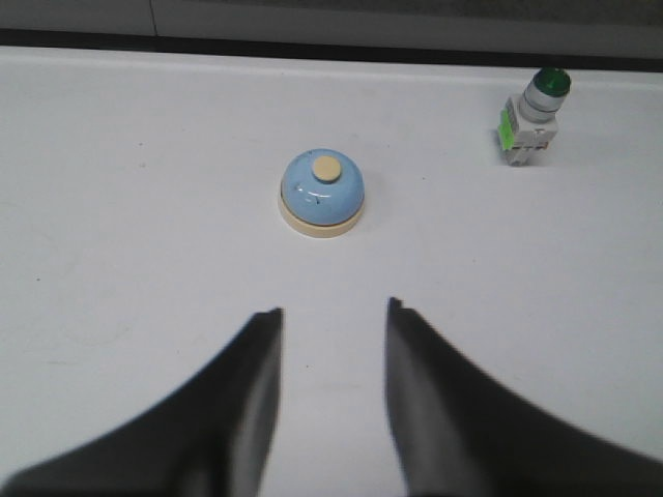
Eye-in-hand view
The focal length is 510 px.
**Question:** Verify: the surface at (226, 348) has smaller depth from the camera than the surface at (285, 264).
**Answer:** Yes

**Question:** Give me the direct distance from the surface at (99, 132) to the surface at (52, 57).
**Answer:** Just about 8.8 centimetres.

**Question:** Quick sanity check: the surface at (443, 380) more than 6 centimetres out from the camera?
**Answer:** Yes

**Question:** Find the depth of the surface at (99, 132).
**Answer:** Roughly 38.6 centimetres.

